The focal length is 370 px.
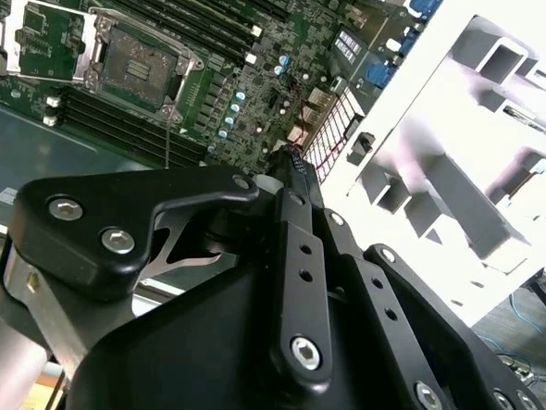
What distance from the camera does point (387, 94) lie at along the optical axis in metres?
0.184

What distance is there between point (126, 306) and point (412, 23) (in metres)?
0.206

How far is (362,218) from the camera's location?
0.433 m

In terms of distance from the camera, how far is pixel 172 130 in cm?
35.3

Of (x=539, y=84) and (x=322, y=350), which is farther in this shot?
(x=539, y=84)

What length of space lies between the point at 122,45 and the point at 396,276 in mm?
303

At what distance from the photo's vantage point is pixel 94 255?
6.9 centimetres

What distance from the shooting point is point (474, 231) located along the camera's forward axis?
0.301m

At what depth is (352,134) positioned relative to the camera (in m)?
0.199

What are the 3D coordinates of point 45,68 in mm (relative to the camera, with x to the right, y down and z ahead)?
(-206, -124, 323)

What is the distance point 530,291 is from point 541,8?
111.0 cm

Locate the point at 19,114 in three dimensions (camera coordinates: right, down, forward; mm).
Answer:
(-245, -88, 345)

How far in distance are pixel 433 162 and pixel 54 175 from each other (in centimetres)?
36.4

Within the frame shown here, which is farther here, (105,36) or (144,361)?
(105,36)

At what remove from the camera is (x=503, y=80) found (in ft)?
0.993

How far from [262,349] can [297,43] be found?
0.965ft

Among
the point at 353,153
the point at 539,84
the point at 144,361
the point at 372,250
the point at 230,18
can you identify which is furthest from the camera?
the point at 539,84

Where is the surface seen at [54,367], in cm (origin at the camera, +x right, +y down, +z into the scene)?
(-28.7, 21.4, 47.3)

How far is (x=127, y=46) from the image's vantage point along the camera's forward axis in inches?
12.18

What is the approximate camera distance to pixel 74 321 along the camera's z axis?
0.220ft

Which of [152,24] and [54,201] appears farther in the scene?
[152,24]

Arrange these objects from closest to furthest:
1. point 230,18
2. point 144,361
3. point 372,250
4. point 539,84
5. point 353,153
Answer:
1. point 144,361
2. point 372,250
3. point 353,153
4. point 230,18
5. point 539,84

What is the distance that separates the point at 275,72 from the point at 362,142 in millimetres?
150
